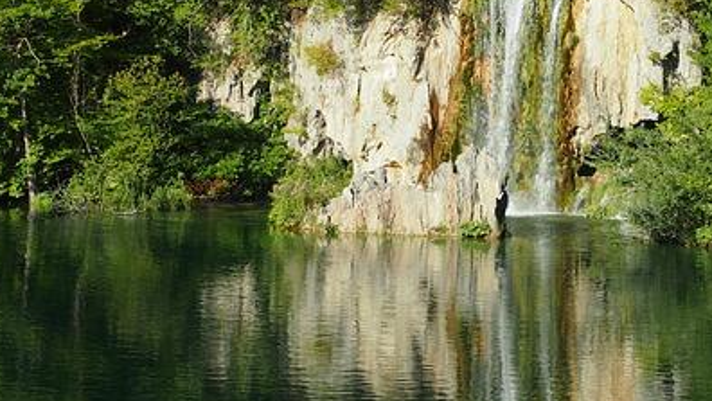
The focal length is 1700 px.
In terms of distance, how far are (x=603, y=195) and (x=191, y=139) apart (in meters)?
13.2

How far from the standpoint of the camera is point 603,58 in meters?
46.0

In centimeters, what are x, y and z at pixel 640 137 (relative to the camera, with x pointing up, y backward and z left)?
(154, -4129, -696)

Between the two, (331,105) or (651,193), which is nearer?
(651,193)

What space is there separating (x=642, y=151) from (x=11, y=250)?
13.8 metres

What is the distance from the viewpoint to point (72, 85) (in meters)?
50.6

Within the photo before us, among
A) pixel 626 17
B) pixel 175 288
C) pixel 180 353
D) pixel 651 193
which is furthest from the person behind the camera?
pixel 626 17

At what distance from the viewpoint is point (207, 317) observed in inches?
1018

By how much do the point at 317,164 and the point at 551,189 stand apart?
668 centimetres

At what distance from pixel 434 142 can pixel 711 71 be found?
27.0 feet

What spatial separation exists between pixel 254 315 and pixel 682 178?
1304 centimetres

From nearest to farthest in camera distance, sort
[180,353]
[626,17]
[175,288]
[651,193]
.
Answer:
[180,353] → [175,288] → [651,193] → [626,17]

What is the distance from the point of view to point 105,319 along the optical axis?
2577 cm

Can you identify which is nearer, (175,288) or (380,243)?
(175,288)

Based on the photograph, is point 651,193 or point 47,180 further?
point 47,180

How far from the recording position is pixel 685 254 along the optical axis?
3499 centimetres

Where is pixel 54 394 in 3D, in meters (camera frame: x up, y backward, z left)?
(-2.24, -19.75, 3.47)

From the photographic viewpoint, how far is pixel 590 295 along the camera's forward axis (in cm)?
2834

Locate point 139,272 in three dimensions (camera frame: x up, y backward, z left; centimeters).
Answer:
(-134, -3184, 403)

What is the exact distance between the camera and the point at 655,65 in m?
45.3

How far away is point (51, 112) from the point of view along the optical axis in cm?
5019

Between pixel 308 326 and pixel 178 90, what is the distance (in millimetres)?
25304

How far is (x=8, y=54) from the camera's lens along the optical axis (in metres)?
48.8
